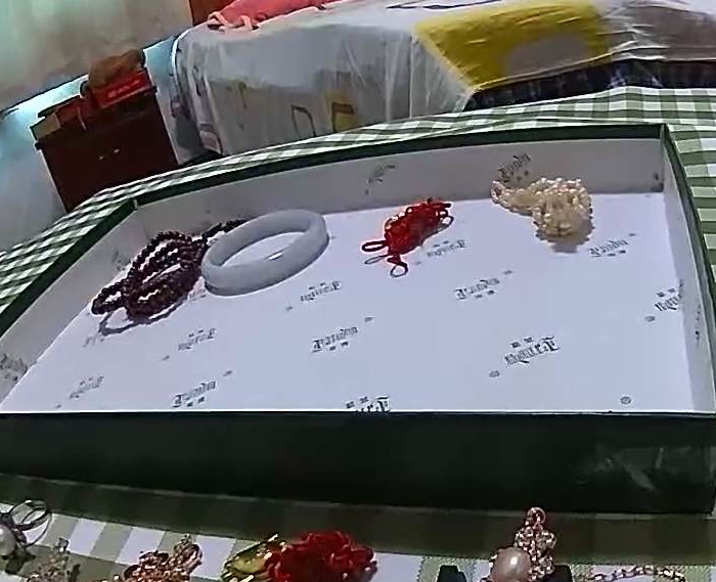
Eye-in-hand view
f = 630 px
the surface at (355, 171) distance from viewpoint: 0.348m
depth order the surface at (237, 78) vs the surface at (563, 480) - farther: the surface at (237, 78)
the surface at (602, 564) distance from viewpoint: 0.131m
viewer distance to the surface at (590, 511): 0.144m
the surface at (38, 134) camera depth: 1.992m
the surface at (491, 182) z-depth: 0.322m
